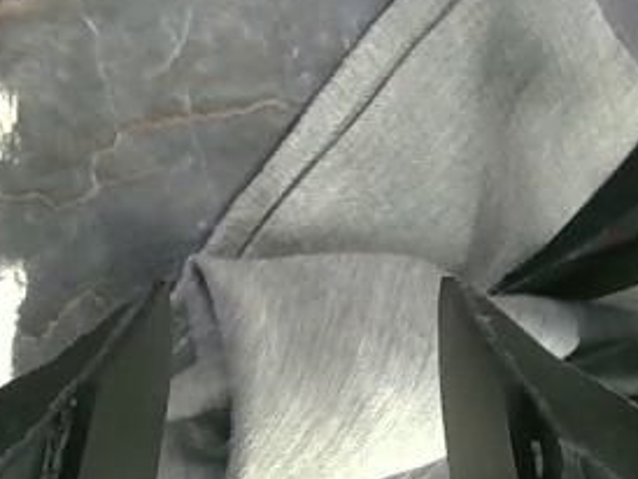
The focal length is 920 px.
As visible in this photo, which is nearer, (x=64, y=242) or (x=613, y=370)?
(x=64, y=242)

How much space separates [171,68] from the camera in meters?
0.199

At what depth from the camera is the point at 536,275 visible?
238 millimetres

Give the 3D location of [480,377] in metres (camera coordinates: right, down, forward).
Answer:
(0.019, 0.017, 0.111)

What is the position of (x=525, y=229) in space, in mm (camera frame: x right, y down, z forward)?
(63, -3, 279)

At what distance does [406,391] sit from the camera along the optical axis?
21.0 centimetres

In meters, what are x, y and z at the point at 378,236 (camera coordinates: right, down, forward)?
(0.016, -0.001, 0.245)

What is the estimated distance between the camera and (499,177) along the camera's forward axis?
0.886 ft

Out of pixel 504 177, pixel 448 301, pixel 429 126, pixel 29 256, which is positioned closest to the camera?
pixel 448 301

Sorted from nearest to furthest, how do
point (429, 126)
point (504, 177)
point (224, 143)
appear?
point (224, 143)
point (429, 126)
point (504, 177)

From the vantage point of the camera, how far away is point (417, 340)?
0.215 meters

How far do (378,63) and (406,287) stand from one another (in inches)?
2.31

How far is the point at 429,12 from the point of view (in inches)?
9.57

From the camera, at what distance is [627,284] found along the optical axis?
24.5 centimetres

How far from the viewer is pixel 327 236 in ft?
0.767

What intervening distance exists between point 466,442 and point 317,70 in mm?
125

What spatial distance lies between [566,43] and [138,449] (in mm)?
205

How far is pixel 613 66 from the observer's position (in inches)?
11.46

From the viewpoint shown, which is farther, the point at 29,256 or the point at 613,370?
the point at 613,370

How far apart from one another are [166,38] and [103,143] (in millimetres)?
27

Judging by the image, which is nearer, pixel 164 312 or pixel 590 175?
pixel 164 312

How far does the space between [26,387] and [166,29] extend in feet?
0.372

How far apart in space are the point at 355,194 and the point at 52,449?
15.8 cm
